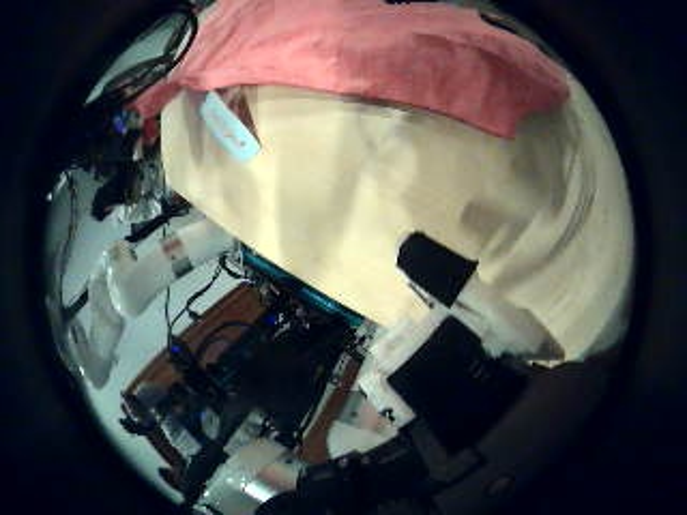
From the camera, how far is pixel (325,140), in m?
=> 0.116
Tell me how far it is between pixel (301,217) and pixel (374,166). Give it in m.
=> 0.091
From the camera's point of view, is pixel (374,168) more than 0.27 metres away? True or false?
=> False.
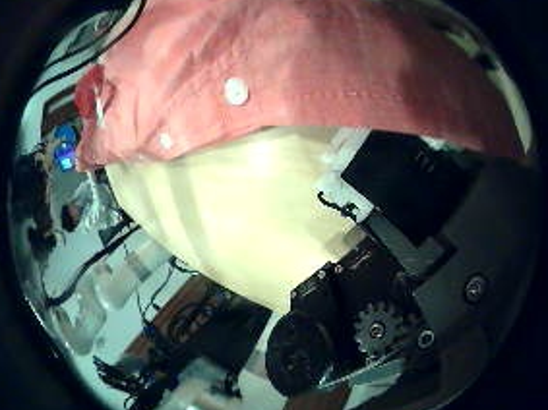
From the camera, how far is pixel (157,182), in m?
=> 0.175
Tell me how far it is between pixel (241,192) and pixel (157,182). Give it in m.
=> 0.155
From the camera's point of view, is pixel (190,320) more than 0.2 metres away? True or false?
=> True.
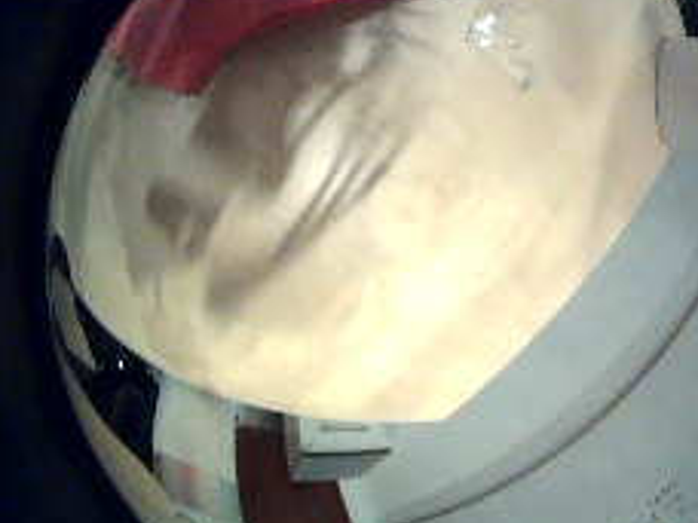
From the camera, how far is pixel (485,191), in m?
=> 0.127
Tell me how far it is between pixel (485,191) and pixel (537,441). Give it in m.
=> 0.793
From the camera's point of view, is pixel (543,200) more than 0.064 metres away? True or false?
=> True.
